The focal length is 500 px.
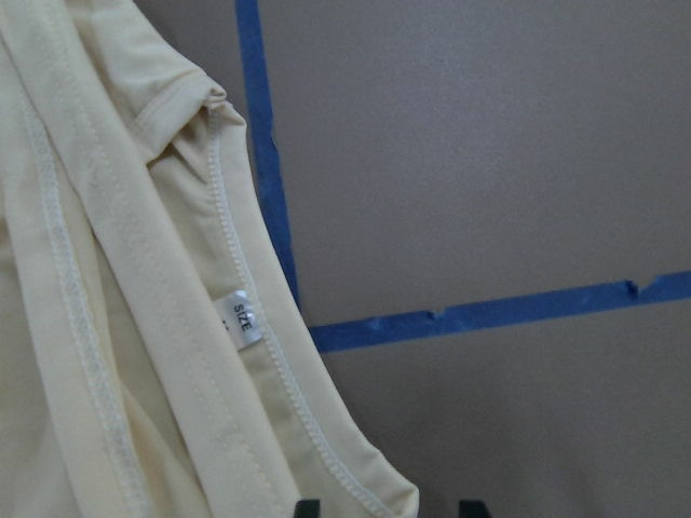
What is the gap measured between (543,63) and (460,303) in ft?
0.357

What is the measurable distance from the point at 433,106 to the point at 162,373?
0.479ft

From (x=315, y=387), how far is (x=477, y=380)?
0.058 metres

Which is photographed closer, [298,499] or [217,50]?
[298,499]

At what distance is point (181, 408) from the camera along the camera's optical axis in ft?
0.553

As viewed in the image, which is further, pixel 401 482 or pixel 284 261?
pixel 284 261

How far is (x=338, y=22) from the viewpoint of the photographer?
215 mm

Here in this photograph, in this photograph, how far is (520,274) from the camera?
0.187 meters

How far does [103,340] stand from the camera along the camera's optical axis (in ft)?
0.569

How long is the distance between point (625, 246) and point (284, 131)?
0.459 ft

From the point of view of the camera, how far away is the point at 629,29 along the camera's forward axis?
21.1cm

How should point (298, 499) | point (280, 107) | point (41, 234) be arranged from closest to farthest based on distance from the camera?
point (298, 499) < point (41, 234) < point (280, 107)

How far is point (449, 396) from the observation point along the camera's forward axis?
0.176 m

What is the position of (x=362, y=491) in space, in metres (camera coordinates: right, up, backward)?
(0.005, -0.079, -0.167)

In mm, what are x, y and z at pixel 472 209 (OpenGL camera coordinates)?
(49, 18, -193)

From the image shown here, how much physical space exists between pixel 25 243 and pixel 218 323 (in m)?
0.078

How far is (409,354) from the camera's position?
18.0cm

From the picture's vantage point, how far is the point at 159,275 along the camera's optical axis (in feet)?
0.581

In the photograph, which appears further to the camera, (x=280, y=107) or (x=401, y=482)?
(x=280, y=107)

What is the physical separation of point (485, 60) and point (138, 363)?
181 mm

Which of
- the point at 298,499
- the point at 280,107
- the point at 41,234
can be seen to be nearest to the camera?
the point at 298,499

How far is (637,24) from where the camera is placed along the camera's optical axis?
212 millimetres

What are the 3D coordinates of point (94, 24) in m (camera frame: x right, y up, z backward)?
(-0.106, 0.098, -0.209)
